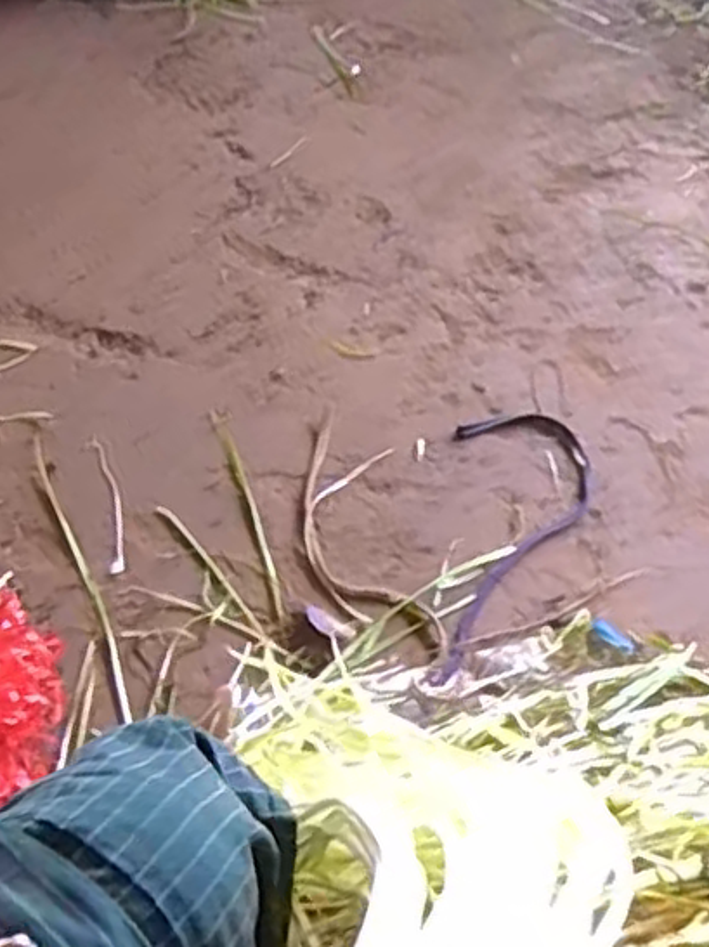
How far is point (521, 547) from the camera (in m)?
1.067
